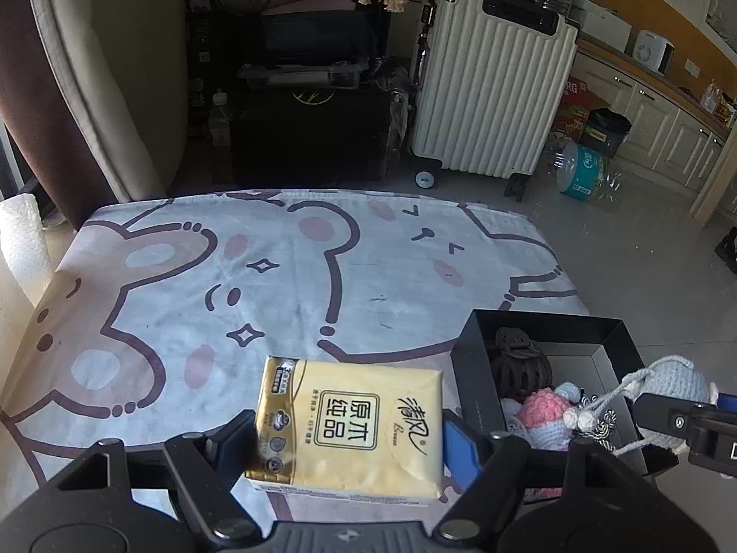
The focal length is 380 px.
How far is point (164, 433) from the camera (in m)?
0.30
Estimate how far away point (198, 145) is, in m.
0.83
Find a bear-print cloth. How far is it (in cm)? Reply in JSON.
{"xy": [153, 330], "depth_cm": 36.2}
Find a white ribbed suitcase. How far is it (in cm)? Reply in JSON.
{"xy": [494, 55], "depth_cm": 62.8}
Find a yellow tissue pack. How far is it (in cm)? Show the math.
Position in the image: (354, 432)
Edge pixels: (256, 422), (441, 439)
Size in the image = √((441 - 256)² + (439 - 422)²) = 186 px
Physical size ≈ 6.4 cm
Distance from the camera = focal length · physical size / size in the image = 380 · 6.4 / 186 = 13.1 cm
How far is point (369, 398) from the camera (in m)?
0.13
